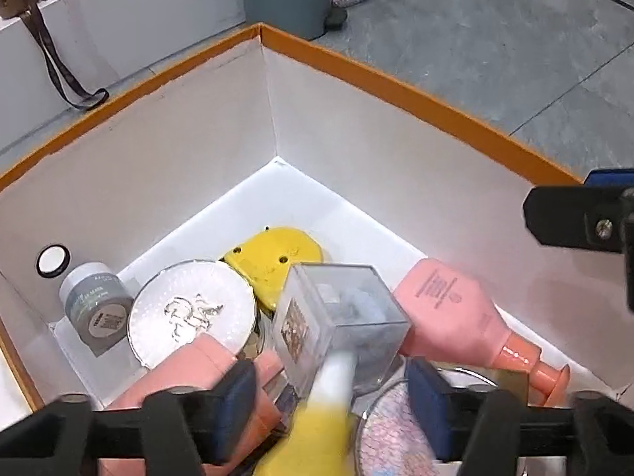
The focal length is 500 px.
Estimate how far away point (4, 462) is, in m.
0.06
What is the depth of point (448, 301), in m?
0.25
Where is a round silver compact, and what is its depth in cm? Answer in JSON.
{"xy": [192, 313], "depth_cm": 26.4}
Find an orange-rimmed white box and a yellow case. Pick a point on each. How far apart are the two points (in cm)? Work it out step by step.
Orange-rimmed white box: pixel (119, 100), depth ≈ 24.3 cm
Yellow case: pixel (275, 256), depth ≈ 29.3 cm
Difference in the image plane ≈ 11.8 cm
Depth difference = 29.3 − 24.3 = 5.0 cm
Straight-line distance = √(difference in the image plane² + depth difference²) = √(11.8² + 5.0²) = 12.8 cm
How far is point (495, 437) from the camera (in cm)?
8.2
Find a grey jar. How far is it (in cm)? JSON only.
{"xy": [96, 302], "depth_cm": 25.6}
